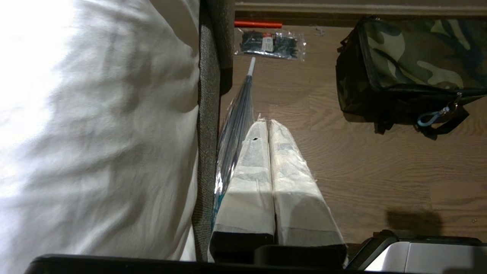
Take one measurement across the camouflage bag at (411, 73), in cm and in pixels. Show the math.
True span ≈ 27.1 cm
Opposite edges: (410, 123), (413, 20)
Span in the image = √((413 - 410)² + (123 - 20)²) = 103 px
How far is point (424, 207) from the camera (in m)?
0.640
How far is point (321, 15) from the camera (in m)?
0.763
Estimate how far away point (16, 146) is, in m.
0.112
